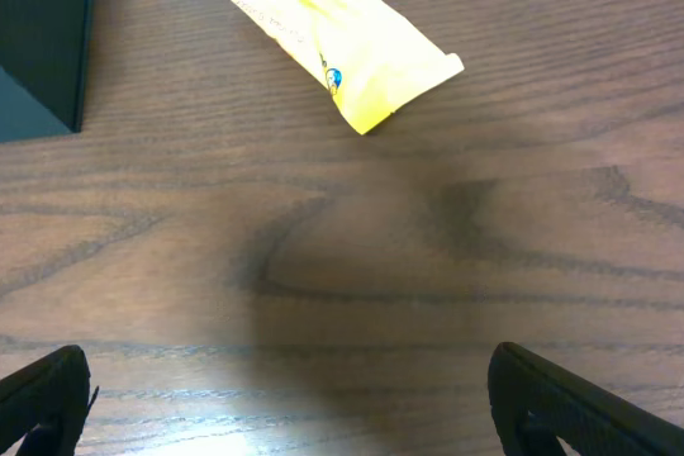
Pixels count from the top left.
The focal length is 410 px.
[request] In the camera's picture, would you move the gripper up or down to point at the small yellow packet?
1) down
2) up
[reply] 2
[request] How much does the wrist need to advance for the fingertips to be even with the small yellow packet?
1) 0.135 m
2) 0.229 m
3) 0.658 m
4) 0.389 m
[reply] 1
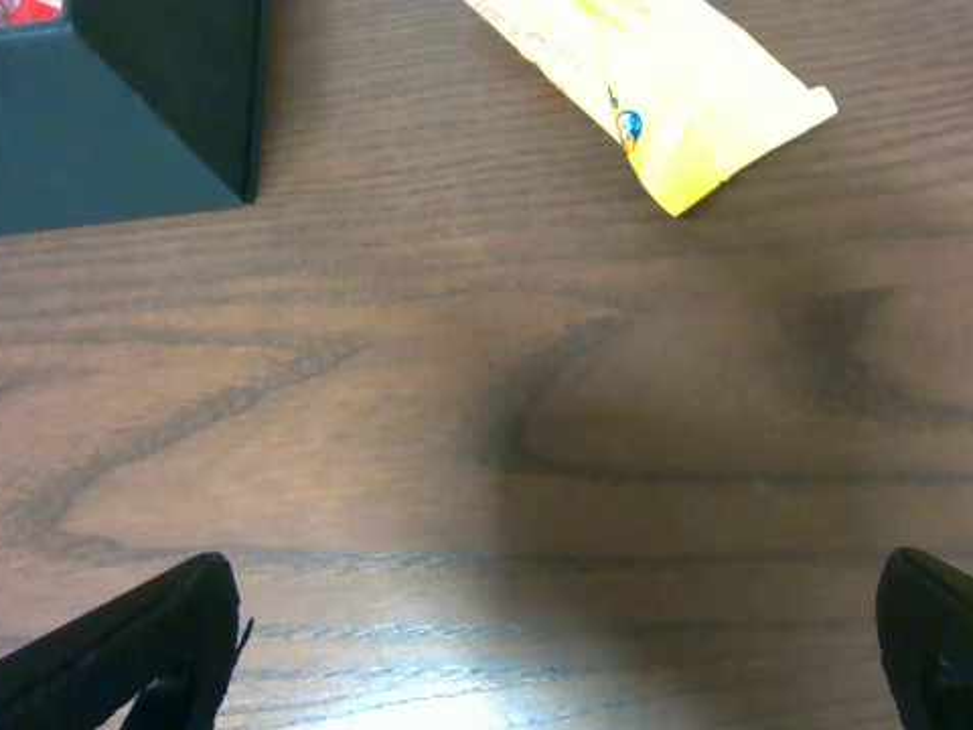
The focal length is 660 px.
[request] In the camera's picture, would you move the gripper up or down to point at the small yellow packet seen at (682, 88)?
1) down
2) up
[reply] 2
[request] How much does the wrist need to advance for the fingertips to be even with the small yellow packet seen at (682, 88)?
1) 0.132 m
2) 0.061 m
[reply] 1
